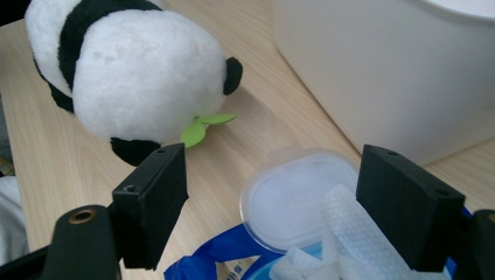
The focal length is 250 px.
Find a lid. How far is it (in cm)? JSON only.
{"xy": [287, 187], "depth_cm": 18.2}
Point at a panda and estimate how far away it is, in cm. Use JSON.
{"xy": [138, 72], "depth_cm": 17.0}
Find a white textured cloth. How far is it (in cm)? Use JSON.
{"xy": [14, 249], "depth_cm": 29.8}
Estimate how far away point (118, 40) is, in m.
0.174
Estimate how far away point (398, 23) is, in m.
0.141
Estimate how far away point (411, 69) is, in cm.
14.6
